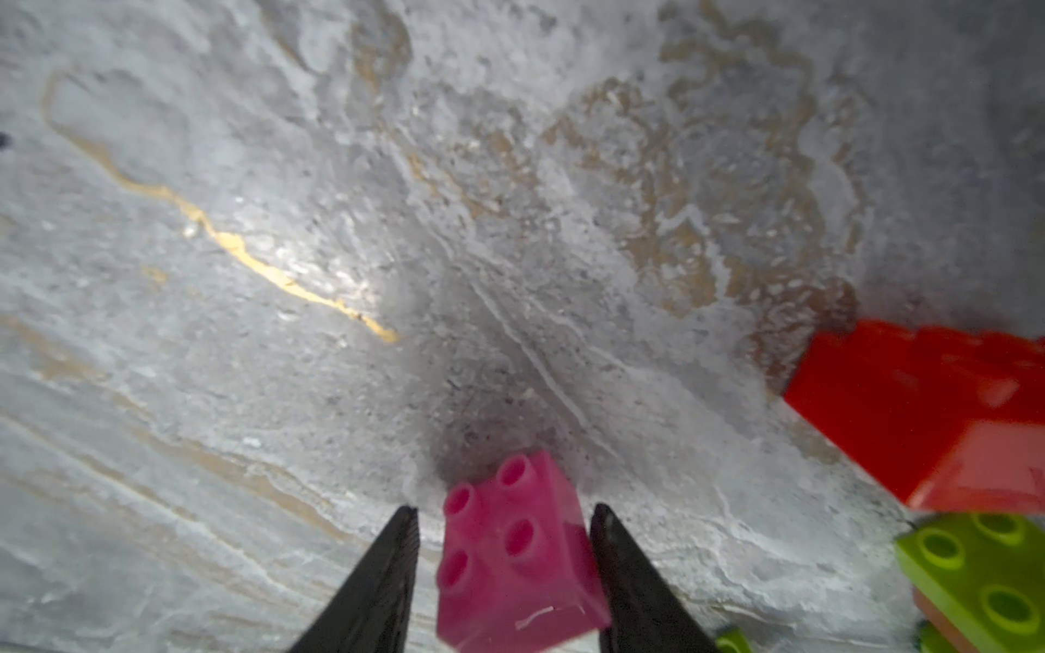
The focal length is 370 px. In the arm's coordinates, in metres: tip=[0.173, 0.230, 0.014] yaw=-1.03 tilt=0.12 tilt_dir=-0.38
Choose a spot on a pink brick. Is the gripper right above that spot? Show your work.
Pink brick: pixel (517, 577)
Where the gripper would land: (509, 528)
Offset right in the image ≈ -0.001 m
Offset up in the image ≈ 0.009 m (measured in the arm's xy plane; from this camera angle, the point appears below the landing spot)
Image right, in the arm's axes = (cos(yaw), sin(yaw)) = (cos(-1.03), sin(-1.03)) = (0.515, -0.857)
Image up, in the arm's axes = (-sin(yaw), cos(yaw)) = (0.857, 0.515)
Move = offset right * image right + offset up * image up = -0.001 * (0.515, -0.857) + 0.009 * (0.857, 0.515) = (0.007, 0.005) m
Goal = tip + move = (0.173, 0.230) + (0.007, 0.005) = (0.180, 0.235) m
Distance to move = sqrt(0.007^2 + 0.005^2) = 0.009 m
Lined up (within 0.02 m)? 0.009 < 0.02, so yes
